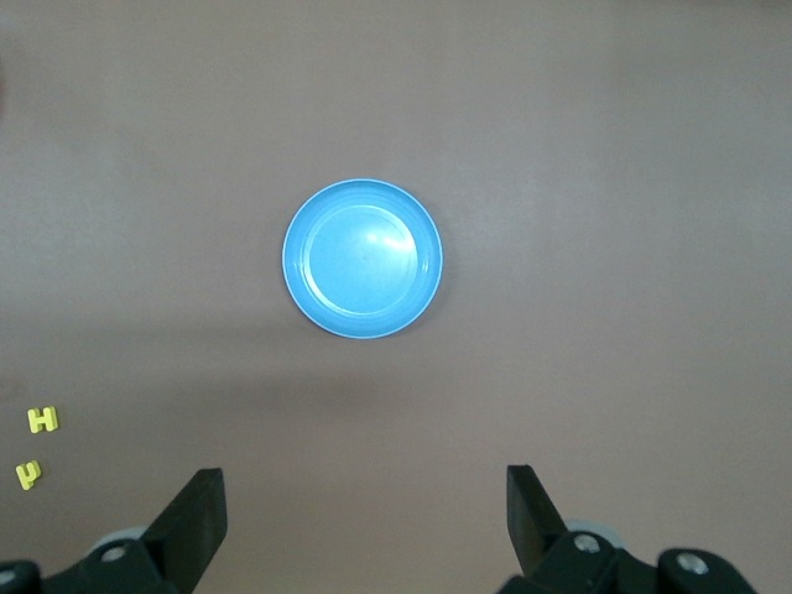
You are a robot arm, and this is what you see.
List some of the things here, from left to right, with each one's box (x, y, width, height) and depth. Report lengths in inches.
- yellow letter: [16, 460, 25, 30]; 24.7 in
- yellow letter: [27, 406, 31, 28]; 24.5 in
- blue plate: [282, 179, 161, 160]; 24.1 in

